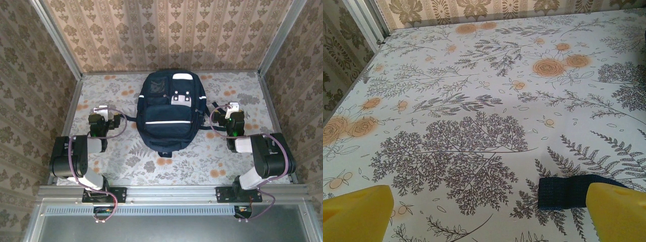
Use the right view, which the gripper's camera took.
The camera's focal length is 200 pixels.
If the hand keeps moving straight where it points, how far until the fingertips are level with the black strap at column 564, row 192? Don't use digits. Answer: Four centimetres.
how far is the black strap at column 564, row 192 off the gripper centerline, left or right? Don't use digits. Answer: Right: six centimetres.
